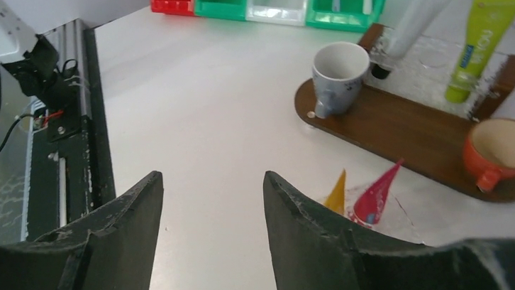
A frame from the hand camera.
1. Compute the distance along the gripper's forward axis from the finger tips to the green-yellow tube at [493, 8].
24.5cm
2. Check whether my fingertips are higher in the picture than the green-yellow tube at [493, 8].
no
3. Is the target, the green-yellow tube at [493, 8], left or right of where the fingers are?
right
